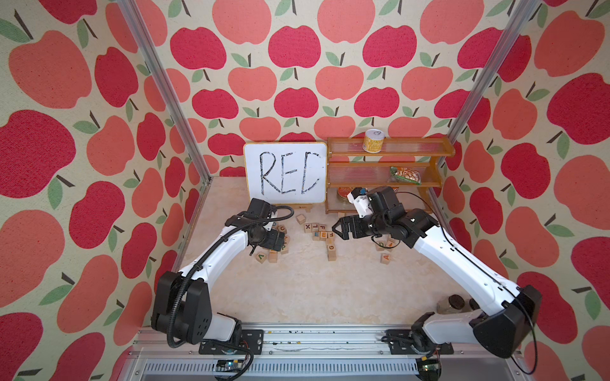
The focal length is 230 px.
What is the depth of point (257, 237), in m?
0.656
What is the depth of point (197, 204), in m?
1.181
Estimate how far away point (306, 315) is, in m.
0.810
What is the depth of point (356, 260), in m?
0.937
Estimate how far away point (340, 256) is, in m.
0.945
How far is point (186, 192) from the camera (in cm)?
107.5
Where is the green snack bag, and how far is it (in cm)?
(407, 174), 95.5 cm
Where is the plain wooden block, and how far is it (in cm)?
(301, 219), 103.2 cm
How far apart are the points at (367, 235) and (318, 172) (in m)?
0.406
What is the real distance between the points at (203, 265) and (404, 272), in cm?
74.9
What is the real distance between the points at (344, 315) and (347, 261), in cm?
20.4
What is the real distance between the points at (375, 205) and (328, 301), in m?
0.439
